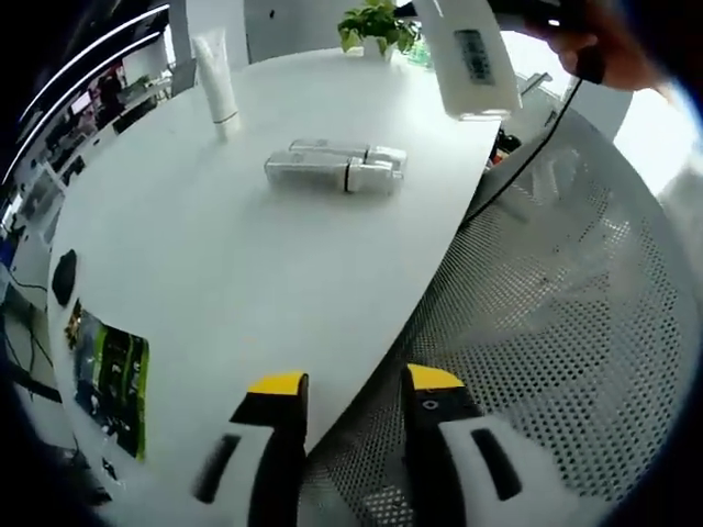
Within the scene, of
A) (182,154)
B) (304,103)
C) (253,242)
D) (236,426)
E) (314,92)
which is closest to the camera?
(236,426)

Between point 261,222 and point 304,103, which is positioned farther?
point 304,103

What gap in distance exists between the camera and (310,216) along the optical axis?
0.658 feet

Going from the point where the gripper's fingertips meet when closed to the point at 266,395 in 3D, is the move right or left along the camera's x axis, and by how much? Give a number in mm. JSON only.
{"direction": "left", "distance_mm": 35}

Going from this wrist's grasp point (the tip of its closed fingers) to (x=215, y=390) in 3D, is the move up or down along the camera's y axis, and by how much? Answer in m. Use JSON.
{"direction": "down", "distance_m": 0.036}

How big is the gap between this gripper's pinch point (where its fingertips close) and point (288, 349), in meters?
0.05

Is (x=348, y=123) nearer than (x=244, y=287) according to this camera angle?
No

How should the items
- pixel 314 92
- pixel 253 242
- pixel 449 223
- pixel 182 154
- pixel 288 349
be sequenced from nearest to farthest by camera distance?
pixel 288 349 < pixel 253 242 < pixel 449 223 < pixel 182 154 < pixel 314 92

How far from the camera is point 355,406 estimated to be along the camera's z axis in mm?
128

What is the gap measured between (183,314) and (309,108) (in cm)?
37.8

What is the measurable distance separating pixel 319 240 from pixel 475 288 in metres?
0.13

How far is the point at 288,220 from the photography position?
19.7 centimetres

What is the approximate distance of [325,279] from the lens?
17.0cm

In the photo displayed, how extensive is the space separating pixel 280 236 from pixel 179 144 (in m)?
0.34

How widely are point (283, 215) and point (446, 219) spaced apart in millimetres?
153

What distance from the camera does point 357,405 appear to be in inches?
5.06

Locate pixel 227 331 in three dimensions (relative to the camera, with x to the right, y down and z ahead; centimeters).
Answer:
(-9.2, 4.8, 14.3)

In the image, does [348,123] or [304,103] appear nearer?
[348,123]

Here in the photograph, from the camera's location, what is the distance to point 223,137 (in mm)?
278

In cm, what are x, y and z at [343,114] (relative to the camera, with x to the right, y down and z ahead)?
(-2.1, -24.6, 32.6)

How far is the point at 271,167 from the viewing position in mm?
199

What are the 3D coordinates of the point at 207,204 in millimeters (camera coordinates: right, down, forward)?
(-159, -63, 206)

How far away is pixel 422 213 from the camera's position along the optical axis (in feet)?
0.69

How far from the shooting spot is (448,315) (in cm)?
16.3

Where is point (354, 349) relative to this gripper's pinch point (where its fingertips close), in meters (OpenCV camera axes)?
(0.002, 0.006, 0.021)

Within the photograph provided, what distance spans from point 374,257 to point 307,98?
0.40 metres

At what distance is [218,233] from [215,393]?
0.14 m
